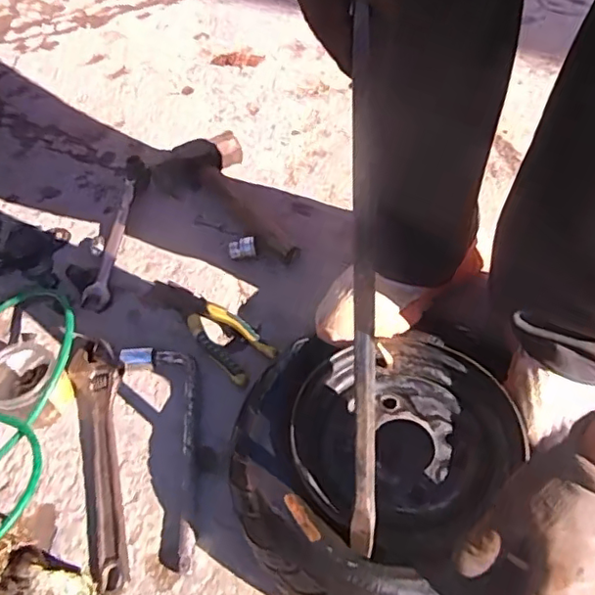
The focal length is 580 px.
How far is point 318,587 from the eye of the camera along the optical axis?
0.473m

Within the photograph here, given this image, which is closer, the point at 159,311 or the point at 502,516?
the point at 502,516

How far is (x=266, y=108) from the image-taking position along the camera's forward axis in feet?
3.439

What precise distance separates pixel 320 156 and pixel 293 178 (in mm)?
67

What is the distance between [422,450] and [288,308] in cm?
25.6

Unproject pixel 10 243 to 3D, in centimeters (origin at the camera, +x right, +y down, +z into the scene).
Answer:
(-43.5, -8.2, 87.3)

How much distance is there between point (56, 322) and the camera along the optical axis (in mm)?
766

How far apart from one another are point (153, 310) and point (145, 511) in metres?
0.260

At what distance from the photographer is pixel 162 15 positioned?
1308mm

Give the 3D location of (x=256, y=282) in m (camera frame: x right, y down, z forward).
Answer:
(-0.056, -0.021, 0.794)

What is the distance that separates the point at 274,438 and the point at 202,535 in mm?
125

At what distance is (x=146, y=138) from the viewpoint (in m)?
1.024

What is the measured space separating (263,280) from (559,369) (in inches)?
15.20

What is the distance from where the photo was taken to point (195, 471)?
24.25 inches

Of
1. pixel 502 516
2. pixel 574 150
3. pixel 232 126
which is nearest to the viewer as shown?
pixel 502 516

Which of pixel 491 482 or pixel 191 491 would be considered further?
pixel 191 491

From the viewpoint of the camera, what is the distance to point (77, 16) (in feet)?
4.416

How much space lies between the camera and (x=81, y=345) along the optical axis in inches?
28.03

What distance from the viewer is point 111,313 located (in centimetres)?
76.8

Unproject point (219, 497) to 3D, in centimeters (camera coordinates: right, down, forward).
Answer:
(-7.9, 20.3, 59.5)

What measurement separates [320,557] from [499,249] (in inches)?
13.11

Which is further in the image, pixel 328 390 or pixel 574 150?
pixel 328 390

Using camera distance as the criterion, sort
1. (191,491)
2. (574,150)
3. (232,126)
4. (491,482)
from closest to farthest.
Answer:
(574,150), (491,482), (191,491), (232,126)
